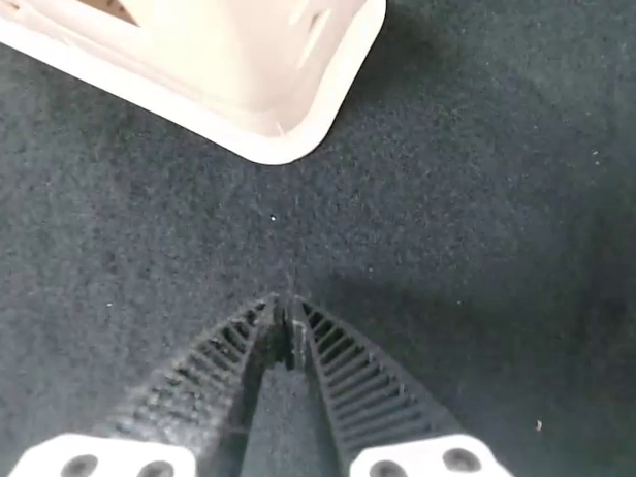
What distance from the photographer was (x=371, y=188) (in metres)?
0.15

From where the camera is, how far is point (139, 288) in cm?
14.7

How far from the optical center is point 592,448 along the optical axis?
141mm

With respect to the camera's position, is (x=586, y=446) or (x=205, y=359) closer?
(x=205, y=359)

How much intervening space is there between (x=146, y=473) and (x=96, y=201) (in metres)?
0.10

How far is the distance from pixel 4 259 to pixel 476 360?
0.15 metres

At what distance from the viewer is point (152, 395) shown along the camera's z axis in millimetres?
91

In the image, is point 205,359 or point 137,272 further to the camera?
point 137,272

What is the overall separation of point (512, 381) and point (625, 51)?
0.12m

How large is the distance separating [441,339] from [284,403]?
0.05 m

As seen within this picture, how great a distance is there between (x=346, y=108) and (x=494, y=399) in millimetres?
105

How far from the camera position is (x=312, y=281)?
0.14 meters

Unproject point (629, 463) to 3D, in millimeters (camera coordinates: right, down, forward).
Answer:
(95, 69, 140)

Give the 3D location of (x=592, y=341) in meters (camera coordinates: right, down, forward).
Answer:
(0.086, 0.032, 0.144)

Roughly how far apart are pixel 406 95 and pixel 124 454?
5.14 inches

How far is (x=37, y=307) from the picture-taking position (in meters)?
0.15

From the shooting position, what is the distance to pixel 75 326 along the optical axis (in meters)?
0.15

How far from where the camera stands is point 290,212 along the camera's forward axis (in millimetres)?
154

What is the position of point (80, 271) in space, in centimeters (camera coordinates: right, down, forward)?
(-7.5, 1.0, 14.9)

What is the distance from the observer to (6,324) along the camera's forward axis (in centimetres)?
14.8
